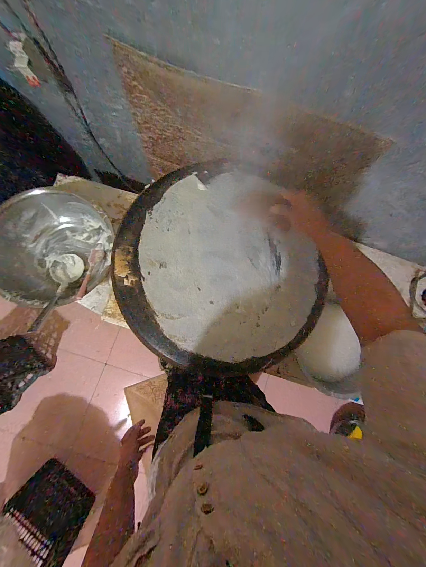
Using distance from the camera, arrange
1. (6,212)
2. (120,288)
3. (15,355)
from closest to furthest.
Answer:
(120,288) < (6,212) < (15,355)

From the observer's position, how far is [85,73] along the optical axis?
0.57m

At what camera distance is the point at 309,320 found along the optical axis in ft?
1.67

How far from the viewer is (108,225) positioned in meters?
0.69

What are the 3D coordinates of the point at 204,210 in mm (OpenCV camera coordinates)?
(-22, -185, 511)

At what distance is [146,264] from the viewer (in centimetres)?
48.5

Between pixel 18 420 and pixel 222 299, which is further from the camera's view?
pixel 18 420

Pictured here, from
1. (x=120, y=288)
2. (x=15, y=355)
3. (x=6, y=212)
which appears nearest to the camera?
(x=120, y=288)

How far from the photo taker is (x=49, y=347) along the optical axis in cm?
124.2

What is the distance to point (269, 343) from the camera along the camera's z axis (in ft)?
1.59

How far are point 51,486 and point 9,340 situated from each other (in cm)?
78.1

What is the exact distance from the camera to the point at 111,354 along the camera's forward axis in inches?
49.85

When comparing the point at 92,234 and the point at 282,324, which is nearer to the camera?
the point at 282,324

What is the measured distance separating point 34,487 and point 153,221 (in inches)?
57.21

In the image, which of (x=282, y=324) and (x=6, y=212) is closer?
(x=282, y=324)

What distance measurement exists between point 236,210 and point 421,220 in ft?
1.95

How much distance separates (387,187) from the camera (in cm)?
61.0

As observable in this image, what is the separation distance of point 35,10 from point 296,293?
34.75 inches

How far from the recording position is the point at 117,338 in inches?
50.17

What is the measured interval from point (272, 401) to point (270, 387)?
0.236 feet

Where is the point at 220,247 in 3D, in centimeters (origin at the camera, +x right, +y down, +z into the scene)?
(1.8, -9.0, 50.7)

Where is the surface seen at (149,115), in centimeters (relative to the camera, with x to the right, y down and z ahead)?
(-18.7, -49.9, 60.1)

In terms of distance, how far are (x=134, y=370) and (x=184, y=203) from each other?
113.9 cm
